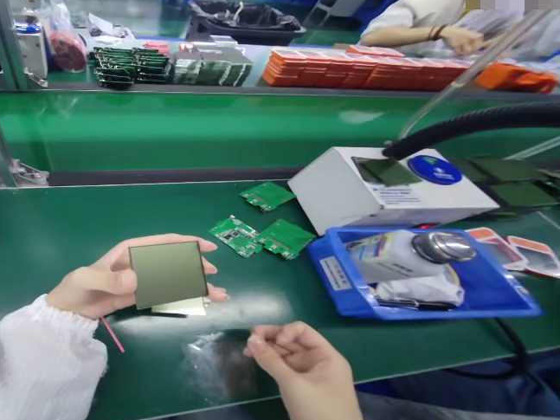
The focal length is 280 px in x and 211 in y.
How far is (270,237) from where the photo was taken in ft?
1.42

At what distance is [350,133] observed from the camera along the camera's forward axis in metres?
1.70

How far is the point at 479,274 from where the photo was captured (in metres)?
0.53

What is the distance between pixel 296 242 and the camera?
443 mm

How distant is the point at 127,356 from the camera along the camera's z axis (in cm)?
24.5

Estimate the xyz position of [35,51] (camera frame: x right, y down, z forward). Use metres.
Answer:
(-0.426, -0.413, 0.392)

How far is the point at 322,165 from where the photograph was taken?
1.502 feet

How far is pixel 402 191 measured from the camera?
440 mm

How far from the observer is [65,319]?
0.561 ft

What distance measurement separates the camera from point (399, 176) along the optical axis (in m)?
0.47
